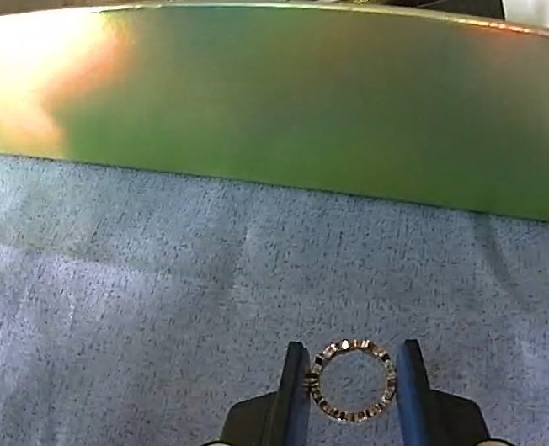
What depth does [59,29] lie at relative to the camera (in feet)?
0.45

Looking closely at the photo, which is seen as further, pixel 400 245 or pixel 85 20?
pixel 400 245

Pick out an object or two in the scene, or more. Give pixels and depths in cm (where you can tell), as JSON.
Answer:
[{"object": "open green box", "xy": [263, 92], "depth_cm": 13.9}, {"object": "studded ring", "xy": [354, 411]}]

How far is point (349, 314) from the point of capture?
0.15 meters

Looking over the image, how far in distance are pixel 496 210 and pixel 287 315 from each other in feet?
0.24

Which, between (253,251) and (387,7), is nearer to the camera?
(387,7)

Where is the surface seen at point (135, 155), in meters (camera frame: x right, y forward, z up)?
(-0.050, 0.182, 0.024)

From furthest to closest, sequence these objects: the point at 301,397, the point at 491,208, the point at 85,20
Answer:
the point at 491,208 > the point at 85,20 > the point at 301,397

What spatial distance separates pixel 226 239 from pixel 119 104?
56 millimetres

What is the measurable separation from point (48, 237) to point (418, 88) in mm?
139

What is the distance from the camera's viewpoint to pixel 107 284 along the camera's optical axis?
166 millimetres

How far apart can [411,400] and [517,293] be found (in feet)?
0.22

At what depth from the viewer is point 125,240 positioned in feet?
0.57

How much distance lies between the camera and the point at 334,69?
0.12 m

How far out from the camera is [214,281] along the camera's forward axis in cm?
16.1

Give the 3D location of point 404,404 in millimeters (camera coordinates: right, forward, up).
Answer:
(25, 97, -37)

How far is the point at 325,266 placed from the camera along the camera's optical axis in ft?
0.52

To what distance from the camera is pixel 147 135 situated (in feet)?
0.56
